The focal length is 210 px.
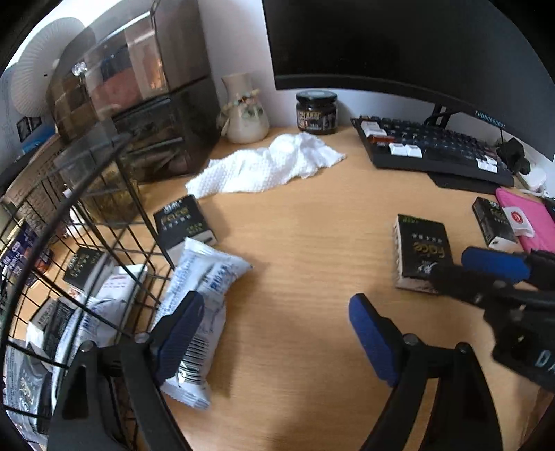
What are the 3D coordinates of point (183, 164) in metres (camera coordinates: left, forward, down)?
(0.121, 0.254, -0.095)

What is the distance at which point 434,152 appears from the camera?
209mm

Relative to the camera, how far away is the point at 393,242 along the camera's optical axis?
0.527ft

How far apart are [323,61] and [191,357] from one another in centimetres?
24.6

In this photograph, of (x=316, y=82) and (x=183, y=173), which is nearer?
(x=316, y=82)

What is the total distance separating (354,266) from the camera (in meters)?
0.152

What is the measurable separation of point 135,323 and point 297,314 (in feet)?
0.426

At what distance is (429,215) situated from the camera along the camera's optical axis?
0.571 feet

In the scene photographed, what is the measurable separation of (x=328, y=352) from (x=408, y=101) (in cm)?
39.4

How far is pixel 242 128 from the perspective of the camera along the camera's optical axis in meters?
0.285

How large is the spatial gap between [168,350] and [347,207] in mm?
182

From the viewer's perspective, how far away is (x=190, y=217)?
180 millimetres

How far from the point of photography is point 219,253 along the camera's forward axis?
0.485ft

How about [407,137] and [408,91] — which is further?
[407,137]

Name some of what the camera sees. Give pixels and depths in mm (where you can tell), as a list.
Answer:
- barcode (194, 351): 99 mm
- cream ceramic vase (244, 115): 271 mm
- black wire basket (86, 243)
- crumpled white paper towel (267, 166): 207 mm
- black lid (316, 95): 267 mm

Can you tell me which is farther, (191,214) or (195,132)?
(195,132)

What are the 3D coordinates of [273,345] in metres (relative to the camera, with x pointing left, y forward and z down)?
(0.001, 0.122, 0.069)

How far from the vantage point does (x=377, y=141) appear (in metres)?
0.227
